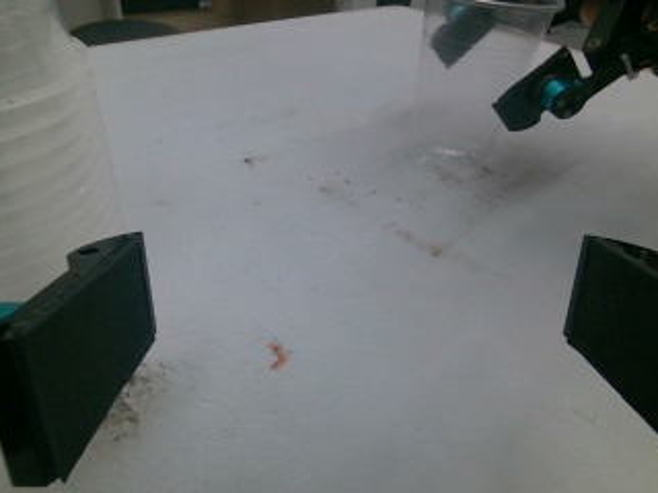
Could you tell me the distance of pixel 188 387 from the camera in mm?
136

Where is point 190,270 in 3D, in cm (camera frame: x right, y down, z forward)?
(-5.6, 0.9, 17.7)

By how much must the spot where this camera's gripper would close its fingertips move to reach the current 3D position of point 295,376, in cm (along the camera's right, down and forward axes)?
(-1.9, 3.6, 3.1)

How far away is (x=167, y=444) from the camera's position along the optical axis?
0.12 meters

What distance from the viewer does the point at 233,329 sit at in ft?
0.51

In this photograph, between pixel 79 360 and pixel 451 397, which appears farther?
pixel 451 397

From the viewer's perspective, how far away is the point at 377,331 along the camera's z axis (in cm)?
16.3

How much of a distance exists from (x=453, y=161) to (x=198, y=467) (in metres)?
0.23

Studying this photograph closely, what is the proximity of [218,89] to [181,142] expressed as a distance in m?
0.10

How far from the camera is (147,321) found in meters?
0.10

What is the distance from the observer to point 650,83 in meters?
0.49

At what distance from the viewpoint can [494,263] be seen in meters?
0.20

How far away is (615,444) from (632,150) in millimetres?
267

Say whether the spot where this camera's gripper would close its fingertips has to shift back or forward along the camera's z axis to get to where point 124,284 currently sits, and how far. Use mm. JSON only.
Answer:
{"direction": "back", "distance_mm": 28}

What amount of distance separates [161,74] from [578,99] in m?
0.29

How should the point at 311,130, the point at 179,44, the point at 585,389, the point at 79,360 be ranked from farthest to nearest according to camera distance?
the point at 179,44, the point at 311,130, the point at 585,389, the point at 79,360

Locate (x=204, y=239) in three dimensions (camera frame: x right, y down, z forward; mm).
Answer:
(-54, -3, 194)

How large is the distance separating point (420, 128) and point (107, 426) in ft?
0.83

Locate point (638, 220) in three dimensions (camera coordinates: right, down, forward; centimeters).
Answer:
(17.0, -1.4, 24.8)

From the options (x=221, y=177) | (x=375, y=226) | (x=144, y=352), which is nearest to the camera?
(x=144, y=352)

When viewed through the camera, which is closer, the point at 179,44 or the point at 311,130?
the point at 311,130

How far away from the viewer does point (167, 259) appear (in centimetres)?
18.1

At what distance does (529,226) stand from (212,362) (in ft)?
0.56

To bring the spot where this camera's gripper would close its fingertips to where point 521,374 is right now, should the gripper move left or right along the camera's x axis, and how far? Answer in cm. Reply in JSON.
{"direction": "right", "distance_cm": 5.8}

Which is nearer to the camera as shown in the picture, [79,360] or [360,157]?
[79,360]

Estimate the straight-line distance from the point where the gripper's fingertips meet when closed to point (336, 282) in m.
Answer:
0.07

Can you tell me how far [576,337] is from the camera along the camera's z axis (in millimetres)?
95
